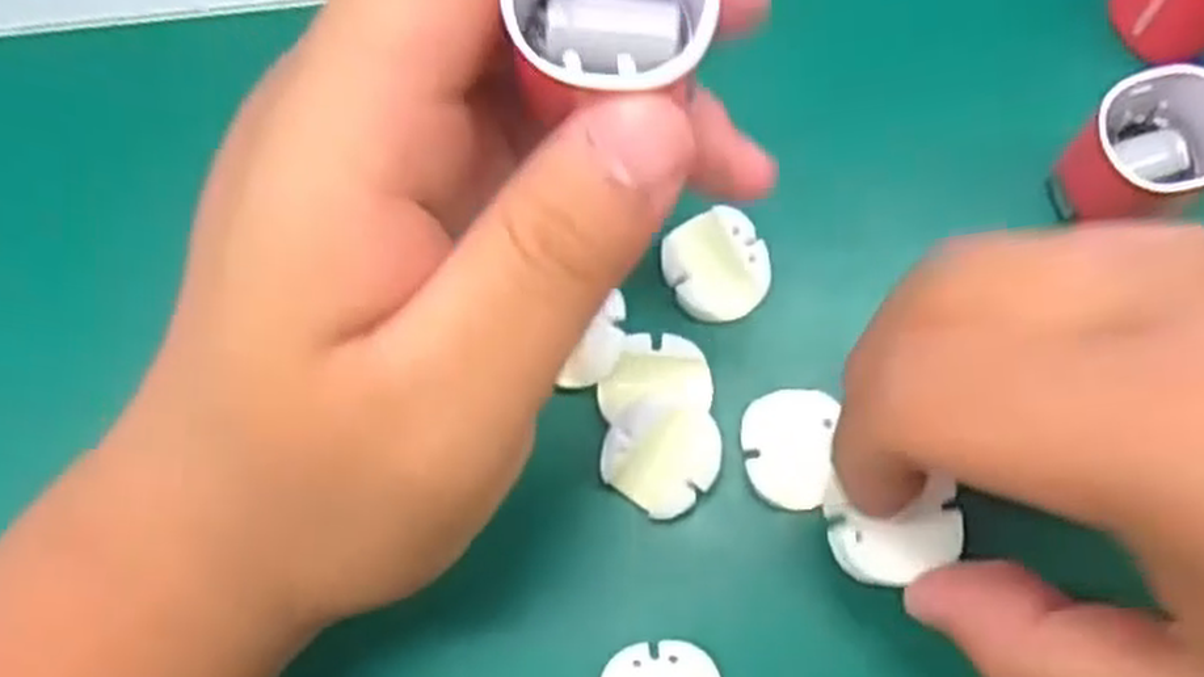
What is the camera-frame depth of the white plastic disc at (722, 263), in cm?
25.9
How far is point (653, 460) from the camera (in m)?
0.241
